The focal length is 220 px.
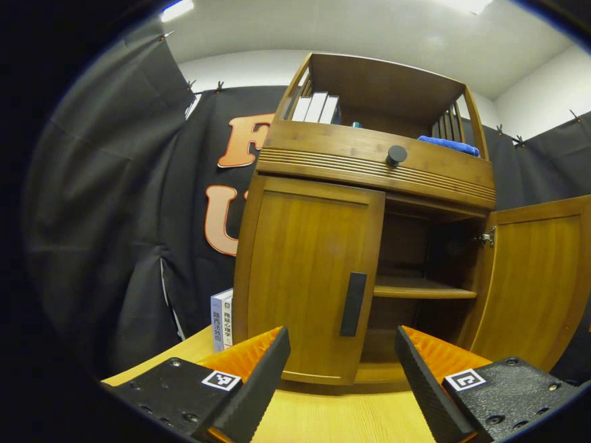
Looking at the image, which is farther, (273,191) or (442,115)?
(442,115)

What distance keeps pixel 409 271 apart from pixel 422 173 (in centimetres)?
48.7

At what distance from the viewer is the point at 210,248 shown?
0.942 metres

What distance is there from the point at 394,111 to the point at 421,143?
512 mm

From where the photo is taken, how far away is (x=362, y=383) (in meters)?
0.377

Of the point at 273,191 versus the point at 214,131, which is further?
the point at 214,131

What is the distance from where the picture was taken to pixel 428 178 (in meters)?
0.385

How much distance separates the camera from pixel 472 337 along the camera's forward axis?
0.994 feet

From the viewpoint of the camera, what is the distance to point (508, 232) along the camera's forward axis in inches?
10.88

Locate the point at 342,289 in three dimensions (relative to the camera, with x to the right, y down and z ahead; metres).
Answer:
(0.088, 0.152, 0.397)

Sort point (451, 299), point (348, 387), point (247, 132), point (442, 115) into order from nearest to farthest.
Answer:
point (348, 387)
point (451, 299)
point (442, 115)
point (247, 132)

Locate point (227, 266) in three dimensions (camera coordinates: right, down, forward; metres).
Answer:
(-0.313, 0.224, 0.923)

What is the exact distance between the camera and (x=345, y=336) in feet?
1.262

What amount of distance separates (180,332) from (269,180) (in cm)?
104.4

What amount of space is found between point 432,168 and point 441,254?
0.363 meters

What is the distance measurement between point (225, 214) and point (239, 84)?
929 mm

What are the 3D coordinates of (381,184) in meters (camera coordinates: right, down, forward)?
(0.167, -0.084, 0.398)

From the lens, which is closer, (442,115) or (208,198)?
(442,115)

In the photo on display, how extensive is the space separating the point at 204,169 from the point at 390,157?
871 millimetres

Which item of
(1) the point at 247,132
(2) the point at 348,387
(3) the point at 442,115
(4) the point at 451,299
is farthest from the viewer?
(1) the point at 247,132

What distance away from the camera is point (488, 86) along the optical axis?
97.6cm

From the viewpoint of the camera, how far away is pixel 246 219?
43.8 cm

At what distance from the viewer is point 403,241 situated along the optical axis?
0.718m
